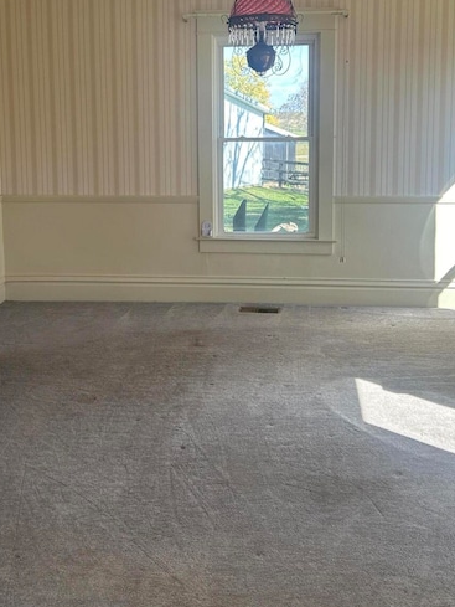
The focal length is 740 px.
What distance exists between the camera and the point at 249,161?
19.9ft

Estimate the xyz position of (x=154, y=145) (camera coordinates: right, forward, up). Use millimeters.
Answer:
(-606, 5997, 1303)

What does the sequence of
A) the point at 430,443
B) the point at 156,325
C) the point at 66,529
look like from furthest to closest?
the point at 156,325, the point at 430,443, the point at 66,529

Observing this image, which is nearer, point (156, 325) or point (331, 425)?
point (331, 425)

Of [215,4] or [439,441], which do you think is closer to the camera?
[439,441]

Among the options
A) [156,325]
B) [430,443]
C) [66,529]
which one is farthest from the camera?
[156,325]

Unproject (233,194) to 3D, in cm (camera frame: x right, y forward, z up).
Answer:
(5, 614, 92)

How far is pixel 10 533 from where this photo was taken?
9.39 ft

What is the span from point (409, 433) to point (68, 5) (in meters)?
4.28

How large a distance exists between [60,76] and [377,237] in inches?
115

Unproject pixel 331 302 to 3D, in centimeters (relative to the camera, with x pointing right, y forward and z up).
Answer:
(86, 613, 2)

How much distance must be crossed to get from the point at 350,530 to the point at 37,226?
13.8 ft

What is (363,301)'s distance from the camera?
6112 millimetres

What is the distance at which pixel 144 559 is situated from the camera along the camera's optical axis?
269 centimetres

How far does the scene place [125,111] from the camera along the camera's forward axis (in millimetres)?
5937

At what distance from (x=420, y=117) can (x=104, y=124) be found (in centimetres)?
256

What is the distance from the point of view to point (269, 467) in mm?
3375

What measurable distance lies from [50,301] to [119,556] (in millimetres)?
3888

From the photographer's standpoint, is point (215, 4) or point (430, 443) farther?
point (215, 4)

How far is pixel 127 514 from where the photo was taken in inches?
117

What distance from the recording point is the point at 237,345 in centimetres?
507

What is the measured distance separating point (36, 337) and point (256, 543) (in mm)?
2960

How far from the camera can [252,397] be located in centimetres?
416
